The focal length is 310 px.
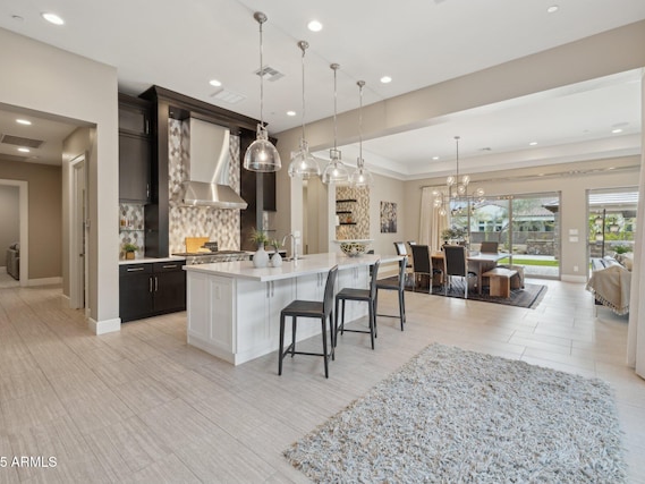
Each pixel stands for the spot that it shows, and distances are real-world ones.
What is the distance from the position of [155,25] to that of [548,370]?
512 cm

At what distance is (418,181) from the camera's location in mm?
10225

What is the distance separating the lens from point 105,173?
4210 millimetres

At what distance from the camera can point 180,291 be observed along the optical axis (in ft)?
16.6

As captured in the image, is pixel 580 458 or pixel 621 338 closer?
pixel 580 458

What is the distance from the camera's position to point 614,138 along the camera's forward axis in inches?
265

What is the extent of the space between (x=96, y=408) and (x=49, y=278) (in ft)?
26.2

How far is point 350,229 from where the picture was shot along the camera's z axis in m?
9.37

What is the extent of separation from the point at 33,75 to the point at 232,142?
9.70ft

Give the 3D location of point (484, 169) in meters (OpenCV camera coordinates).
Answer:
(4.56, -2.03, 8.59)

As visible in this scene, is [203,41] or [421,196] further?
[421,196]

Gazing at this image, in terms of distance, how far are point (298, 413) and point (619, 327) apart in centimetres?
455

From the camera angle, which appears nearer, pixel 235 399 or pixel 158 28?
pixel 235 399

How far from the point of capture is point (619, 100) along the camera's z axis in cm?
487

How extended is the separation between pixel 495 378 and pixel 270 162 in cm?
299

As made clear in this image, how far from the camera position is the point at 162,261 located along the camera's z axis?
4.80 m

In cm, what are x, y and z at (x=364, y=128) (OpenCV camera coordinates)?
(71, -189, 520)

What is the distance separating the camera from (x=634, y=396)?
2.38 meters

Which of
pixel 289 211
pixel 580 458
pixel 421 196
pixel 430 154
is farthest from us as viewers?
pixel 421 196

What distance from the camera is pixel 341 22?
3158mm

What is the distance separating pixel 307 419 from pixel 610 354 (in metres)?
3.30

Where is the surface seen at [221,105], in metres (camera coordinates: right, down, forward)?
(-1.68, -2.28, 5.37)

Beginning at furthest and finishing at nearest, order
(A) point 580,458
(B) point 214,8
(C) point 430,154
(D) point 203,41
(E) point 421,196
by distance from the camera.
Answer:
(E) point 421,196
(C) point 430,154
(D) point 203,41
(B) point 214,8
(A) point 580,458
